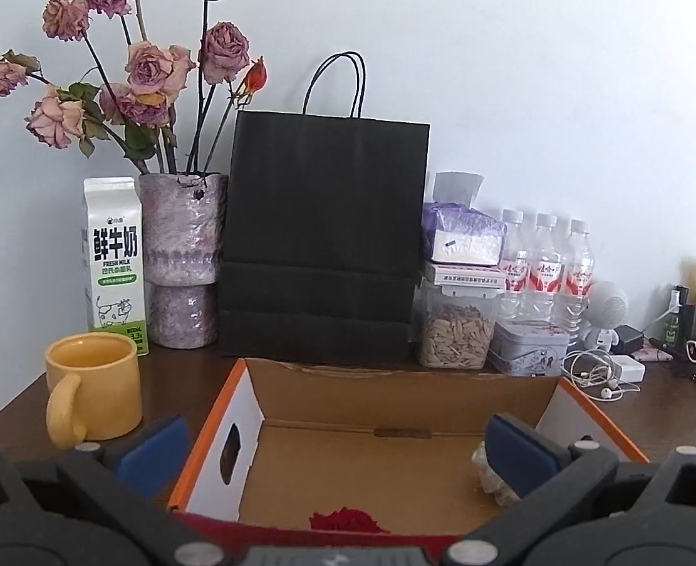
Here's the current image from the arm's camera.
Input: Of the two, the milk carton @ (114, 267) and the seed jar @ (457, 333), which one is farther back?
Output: the seed jar
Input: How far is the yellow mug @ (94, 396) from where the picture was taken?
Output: 0.366 metres
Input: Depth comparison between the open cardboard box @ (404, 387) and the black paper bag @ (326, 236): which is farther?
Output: the black paper bag
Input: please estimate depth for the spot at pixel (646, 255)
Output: 0.751 metres
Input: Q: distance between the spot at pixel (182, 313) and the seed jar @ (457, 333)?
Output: 0.380 metres
